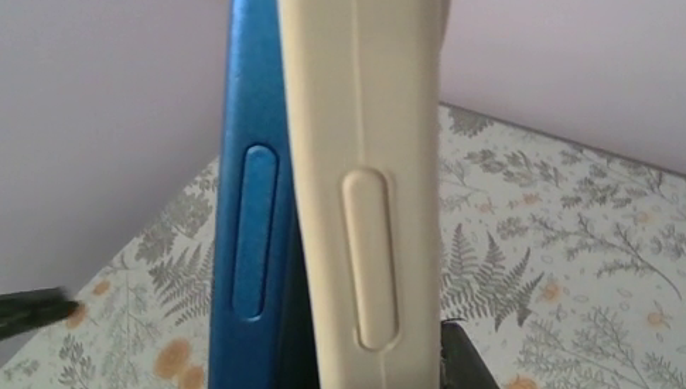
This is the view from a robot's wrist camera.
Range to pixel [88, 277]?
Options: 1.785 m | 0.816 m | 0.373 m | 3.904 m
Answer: 0.816 m
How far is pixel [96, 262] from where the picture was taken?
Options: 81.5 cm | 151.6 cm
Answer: 81.5 cm
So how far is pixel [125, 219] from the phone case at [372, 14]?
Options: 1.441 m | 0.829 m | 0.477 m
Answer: 0.829 m
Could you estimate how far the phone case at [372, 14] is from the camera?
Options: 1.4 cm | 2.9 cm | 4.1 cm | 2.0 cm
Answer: 4.1 cm
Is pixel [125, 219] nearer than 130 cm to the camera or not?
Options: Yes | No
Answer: Yes
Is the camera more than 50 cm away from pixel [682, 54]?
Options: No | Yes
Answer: No
